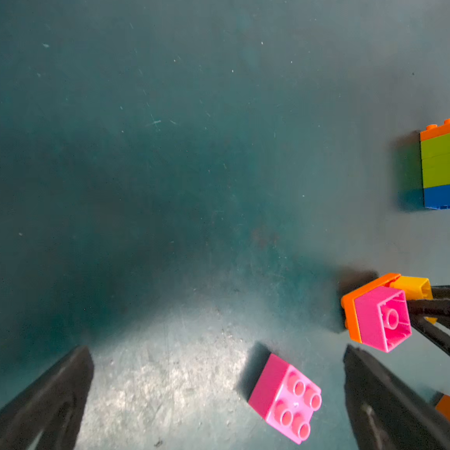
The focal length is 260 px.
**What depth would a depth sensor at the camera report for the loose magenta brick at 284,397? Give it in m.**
around 0.148 m

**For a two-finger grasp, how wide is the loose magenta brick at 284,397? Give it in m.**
around 0.037 m

